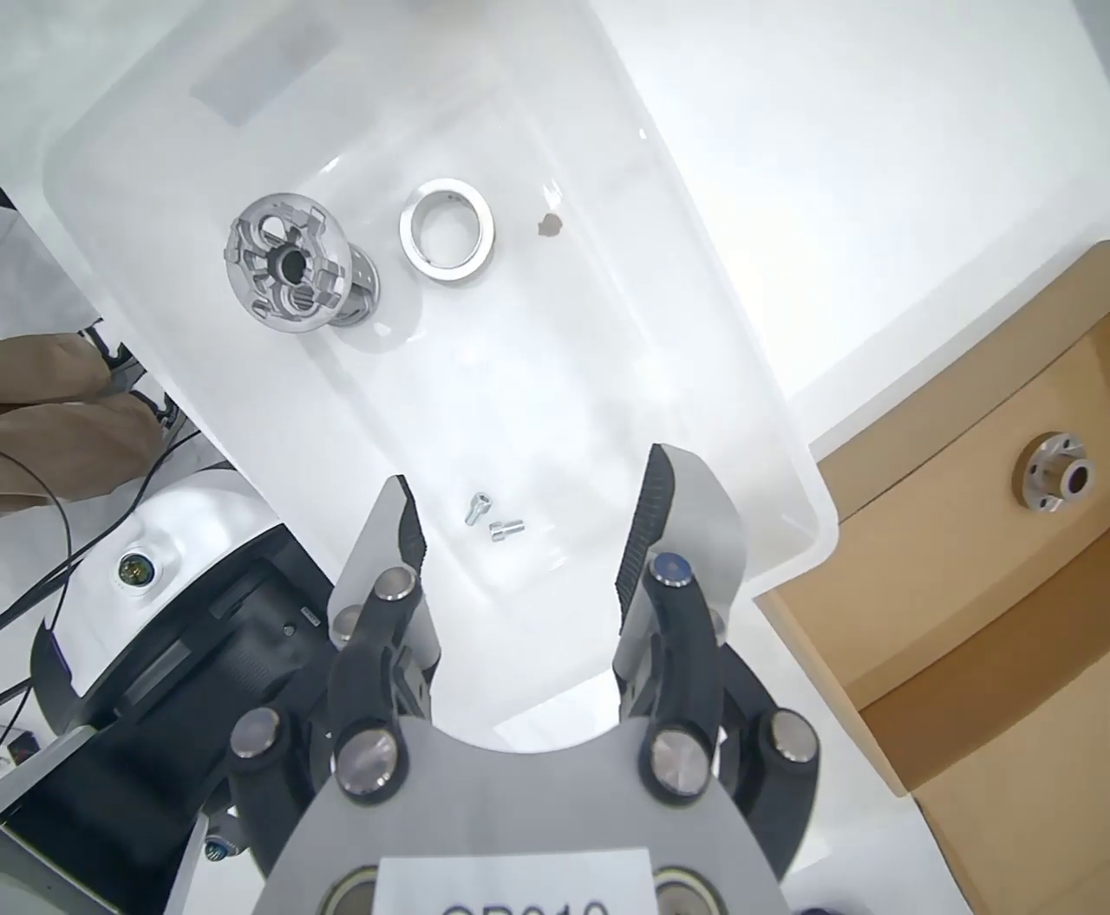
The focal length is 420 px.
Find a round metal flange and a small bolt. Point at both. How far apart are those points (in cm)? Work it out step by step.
Round metal flange: at (445, 189), depth ~ 21.8 cm
Small bolt: at (479, 503), depth ~ 25.7 cm
Gap across the image ~ 17.2 cm
Depth gap = 25.7 - 21.8 = 3.9 cm
Distance = sqrt(gap across the image**2 + depth gap**2) = sqrt(17.2**2 + 3.9**2) = 17.6 cm
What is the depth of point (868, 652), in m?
0.275
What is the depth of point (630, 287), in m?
0.235
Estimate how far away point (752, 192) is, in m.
0.224
